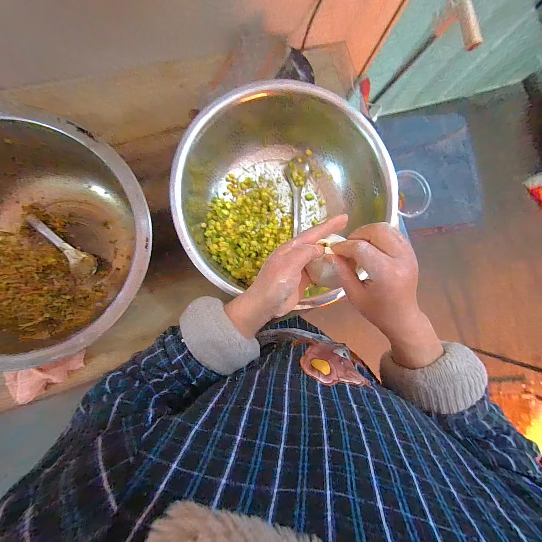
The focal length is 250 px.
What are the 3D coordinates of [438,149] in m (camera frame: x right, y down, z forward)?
(0.521, -0.379, 0.766)

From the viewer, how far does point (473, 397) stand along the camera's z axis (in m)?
0.25

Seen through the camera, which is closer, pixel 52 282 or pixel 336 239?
pixel 336 239

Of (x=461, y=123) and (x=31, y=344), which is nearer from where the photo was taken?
(x=31, y=344)

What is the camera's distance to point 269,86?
0.39m

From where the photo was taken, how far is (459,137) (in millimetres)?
763

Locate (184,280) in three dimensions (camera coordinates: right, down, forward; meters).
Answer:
(-0.191, 0.021, 0.543)

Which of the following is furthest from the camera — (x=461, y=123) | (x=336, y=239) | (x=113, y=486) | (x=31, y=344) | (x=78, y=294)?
(x=461, y=123)

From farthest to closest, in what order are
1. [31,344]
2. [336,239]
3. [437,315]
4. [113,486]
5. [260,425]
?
[437,315], [31,344], [336,239], [260,425], [113,486]

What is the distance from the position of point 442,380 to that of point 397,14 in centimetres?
84.3

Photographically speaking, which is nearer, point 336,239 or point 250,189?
point 336,239

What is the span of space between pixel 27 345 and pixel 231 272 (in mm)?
368

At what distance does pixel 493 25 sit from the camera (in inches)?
45.26

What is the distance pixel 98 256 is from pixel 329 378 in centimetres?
48.5

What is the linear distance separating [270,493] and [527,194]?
7.663 feet

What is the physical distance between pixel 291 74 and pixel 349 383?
62.5cm

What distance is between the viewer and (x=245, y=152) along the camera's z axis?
47.8 cm

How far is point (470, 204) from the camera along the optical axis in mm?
816

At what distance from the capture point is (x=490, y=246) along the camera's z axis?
4.542 ft

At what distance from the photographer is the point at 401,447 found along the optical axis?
6.67 inches

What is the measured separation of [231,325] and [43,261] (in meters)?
0.41

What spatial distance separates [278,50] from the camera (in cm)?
48.1

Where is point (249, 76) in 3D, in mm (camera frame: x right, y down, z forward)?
(-43, -388, 491)
